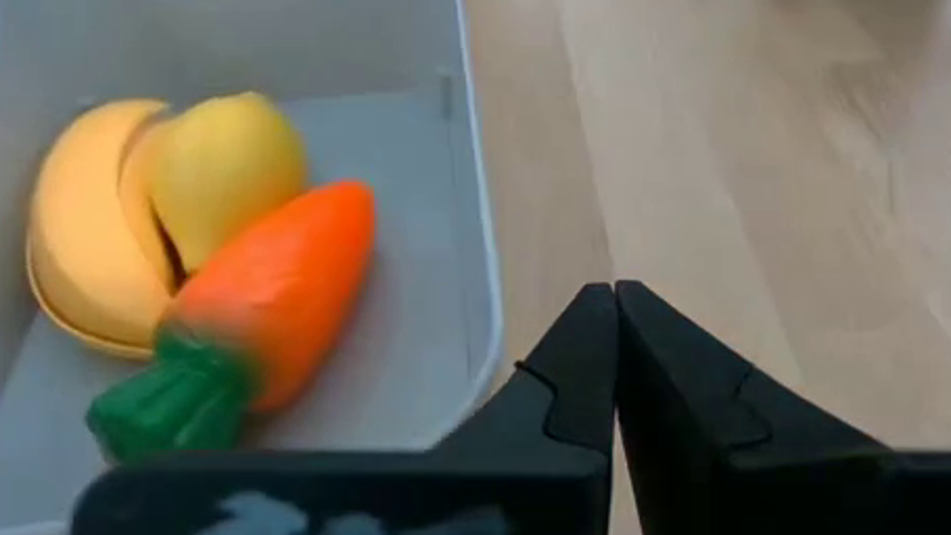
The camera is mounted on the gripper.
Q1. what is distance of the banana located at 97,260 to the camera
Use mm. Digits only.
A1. 182

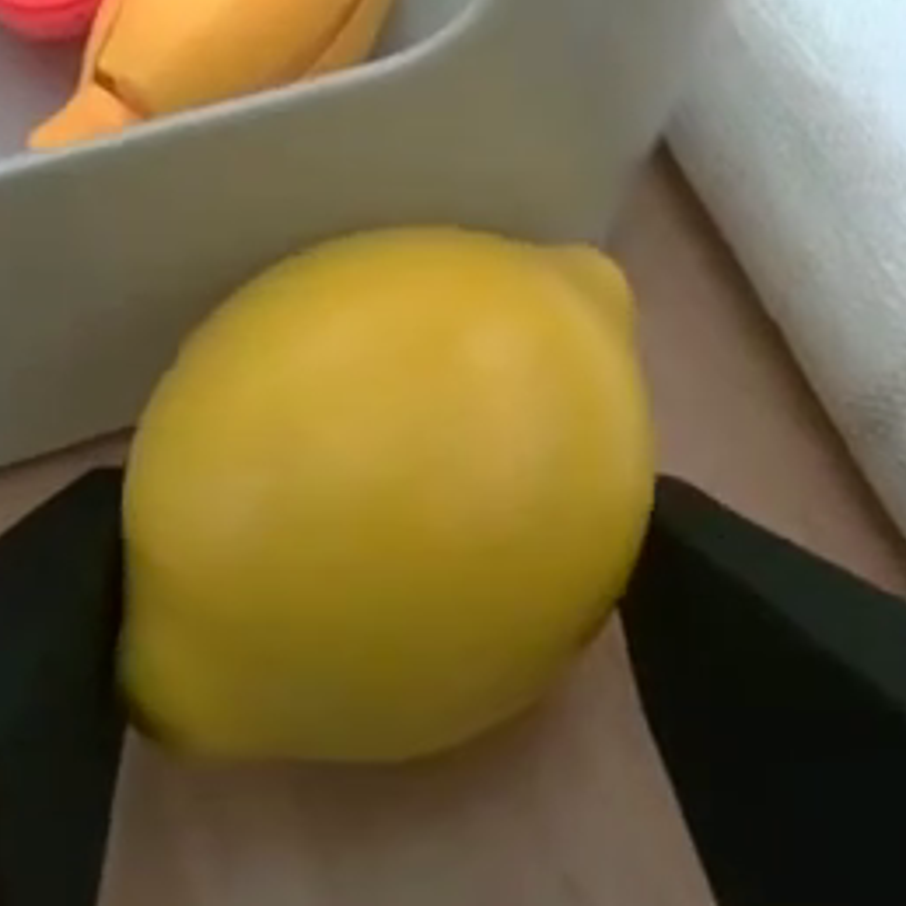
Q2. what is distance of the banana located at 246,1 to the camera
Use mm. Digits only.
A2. 121

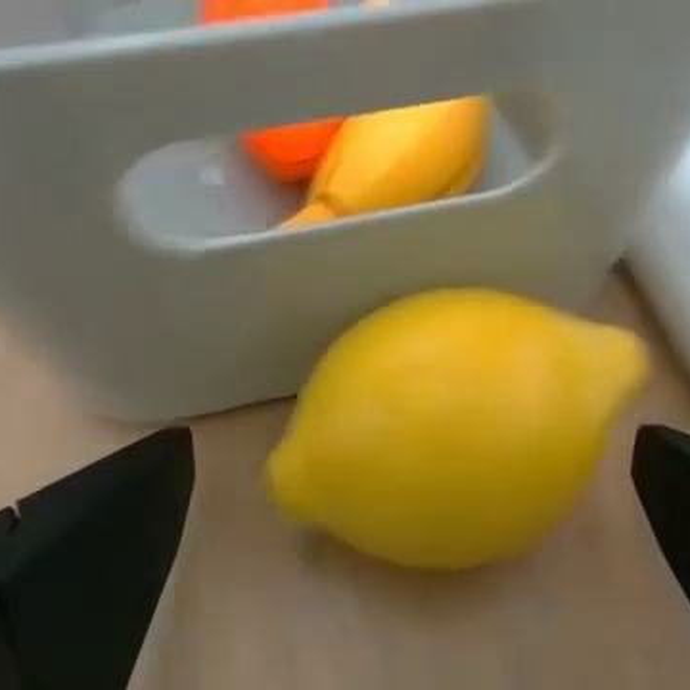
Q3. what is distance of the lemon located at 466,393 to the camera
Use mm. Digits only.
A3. 84

